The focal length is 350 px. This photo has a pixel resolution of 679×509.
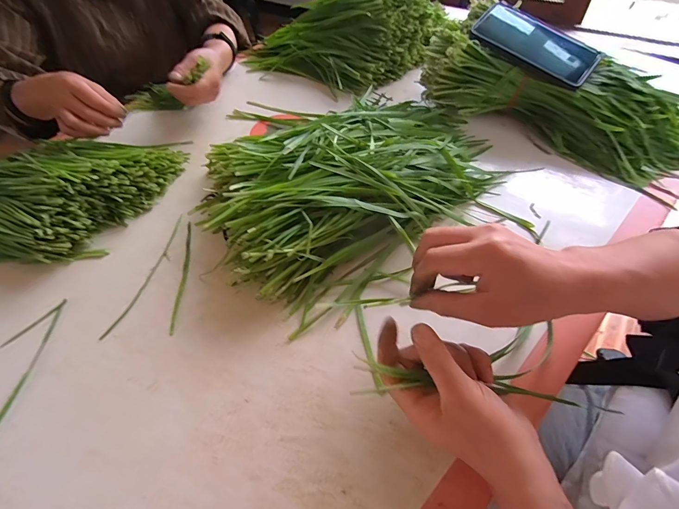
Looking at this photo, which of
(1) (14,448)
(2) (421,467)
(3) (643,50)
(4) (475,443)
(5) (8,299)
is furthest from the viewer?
(3) (643,50)

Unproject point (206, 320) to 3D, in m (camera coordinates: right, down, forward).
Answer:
(-0.139, 0.069, 0.362)

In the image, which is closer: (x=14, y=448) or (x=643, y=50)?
(x=14, y=448)

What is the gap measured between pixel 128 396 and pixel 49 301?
167mm

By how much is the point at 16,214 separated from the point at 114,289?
15.2 cm

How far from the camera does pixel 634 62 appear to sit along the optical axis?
75.49 inches

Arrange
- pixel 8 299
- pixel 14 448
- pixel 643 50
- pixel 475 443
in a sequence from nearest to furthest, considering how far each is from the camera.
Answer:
pixel 475 443 → pixel 14 448 → pixel 8 299 → pixel 643 50

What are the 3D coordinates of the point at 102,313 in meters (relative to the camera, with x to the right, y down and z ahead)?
(-0.255, 0.064, 0.373)

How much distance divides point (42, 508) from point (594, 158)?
676 mm

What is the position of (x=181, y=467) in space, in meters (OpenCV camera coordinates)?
(-0.130, 0.176, 0.285)

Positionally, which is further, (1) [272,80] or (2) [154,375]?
(1) [272,80]

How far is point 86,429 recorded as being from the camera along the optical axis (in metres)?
0.308

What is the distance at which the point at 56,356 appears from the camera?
0.351 metres

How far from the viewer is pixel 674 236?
264 millimetres

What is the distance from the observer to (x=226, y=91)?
661mm

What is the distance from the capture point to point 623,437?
0.323m

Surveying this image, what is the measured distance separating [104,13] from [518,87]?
30.24 inches

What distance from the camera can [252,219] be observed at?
357 mm

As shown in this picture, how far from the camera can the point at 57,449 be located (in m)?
0.298

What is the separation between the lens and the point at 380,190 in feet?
1.190

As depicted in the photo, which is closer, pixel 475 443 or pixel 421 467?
pixel 475 443

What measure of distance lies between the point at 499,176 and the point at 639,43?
2.180 metres

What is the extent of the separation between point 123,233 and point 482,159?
48.3cm
